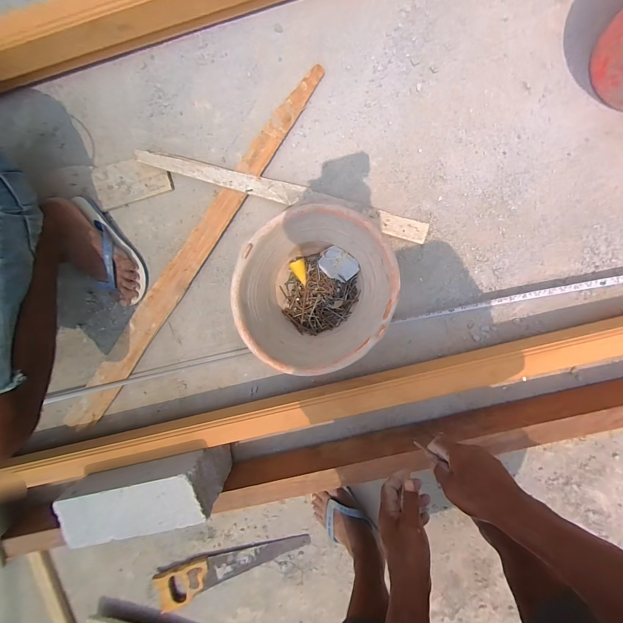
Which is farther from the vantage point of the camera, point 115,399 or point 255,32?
point 115,399

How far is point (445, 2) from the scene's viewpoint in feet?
2.040

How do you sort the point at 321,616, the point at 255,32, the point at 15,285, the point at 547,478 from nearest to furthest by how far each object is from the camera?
the point at 15,285
the point at 255,32
the point at 547,478
the point at 321,616

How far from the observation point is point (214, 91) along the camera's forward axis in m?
0.672

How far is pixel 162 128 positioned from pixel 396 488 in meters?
0.837

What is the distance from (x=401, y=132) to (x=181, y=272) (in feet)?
1.859

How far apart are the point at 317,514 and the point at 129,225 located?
81.5cm

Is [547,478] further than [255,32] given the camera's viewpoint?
Yes

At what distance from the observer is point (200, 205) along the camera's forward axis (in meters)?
0.707

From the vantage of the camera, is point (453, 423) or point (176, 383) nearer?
point (453, 423)

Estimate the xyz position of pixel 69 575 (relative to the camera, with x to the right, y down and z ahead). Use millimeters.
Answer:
(-659, 719, 841)

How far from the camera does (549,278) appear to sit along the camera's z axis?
2.225 feet

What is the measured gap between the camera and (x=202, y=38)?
0.660 meters

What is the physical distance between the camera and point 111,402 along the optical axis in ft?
2.470

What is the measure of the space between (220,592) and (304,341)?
0.728 metres

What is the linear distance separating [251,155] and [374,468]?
0.705 metres

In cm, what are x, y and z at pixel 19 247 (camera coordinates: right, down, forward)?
(-50.1, -10.9, 53.1)

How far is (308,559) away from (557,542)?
0.686 metres

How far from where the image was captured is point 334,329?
692 mm

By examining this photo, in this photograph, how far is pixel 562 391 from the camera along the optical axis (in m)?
0.696

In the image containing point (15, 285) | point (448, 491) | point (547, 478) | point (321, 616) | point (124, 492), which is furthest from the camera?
point (321, 616)

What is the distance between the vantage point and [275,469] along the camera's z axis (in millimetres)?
712

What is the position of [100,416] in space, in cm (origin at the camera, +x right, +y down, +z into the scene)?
(-52.1, 25.8, 76.3)
